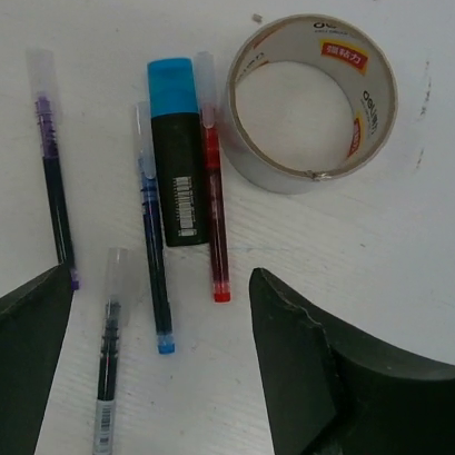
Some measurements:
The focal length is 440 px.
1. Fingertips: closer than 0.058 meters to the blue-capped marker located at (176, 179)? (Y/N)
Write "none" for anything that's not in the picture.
N
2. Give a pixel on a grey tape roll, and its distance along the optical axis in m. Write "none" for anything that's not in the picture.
(312, 102), 0.26 meters
